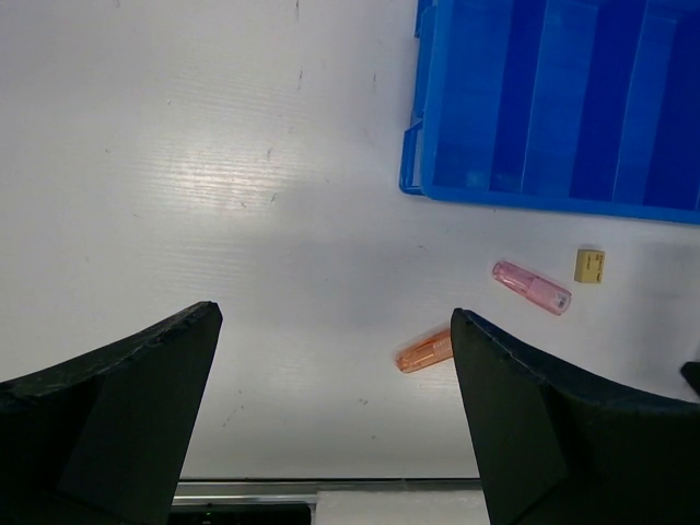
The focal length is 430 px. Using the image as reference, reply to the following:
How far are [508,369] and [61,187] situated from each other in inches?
15.18

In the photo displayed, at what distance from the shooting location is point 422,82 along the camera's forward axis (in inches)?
13.09

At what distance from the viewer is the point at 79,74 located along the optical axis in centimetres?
34.0

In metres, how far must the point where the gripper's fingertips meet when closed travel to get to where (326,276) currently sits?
0.25

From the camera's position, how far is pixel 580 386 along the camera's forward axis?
3.09 inches

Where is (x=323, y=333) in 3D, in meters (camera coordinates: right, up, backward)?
(-0.025, -0.062, -0.403)

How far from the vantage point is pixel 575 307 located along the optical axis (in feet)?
1.43

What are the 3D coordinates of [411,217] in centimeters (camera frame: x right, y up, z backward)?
(5.7, 4.5, -39.6)

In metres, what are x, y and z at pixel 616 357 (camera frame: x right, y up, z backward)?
(0.282, -0.096, -0.451)

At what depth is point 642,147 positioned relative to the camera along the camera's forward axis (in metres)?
0.41

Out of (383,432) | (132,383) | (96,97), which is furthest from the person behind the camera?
(383,432)

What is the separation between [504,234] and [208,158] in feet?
0.92

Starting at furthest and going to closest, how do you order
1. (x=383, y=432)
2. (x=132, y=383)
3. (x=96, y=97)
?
(x=383, y=432), (x=96, y=97), (x=132, y=383)

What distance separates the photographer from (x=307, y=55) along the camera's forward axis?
1.186 ft

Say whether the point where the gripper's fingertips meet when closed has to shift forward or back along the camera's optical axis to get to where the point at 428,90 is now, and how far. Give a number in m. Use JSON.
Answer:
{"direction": "forward", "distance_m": 0.149}

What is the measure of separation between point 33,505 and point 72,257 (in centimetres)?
35.0

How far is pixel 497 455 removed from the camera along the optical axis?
0.334 feet

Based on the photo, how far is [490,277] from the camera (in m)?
0.42

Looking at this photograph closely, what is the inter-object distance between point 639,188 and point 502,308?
0.585ft

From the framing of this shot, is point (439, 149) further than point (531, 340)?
No

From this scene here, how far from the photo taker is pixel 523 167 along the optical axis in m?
0.39

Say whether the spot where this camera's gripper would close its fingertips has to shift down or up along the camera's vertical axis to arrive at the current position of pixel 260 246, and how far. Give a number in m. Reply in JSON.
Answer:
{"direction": "up", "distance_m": 0.034}

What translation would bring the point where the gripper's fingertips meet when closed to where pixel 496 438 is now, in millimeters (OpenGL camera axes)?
(41, -25, 47)

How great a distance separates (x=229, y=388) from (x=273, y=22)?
32.4 cm

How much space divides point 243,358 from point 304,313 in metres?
0.07

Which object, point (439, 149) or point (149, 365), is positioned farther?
point (439, 149)

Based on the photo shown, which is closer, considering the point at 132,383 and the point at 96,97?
the point at 132,383
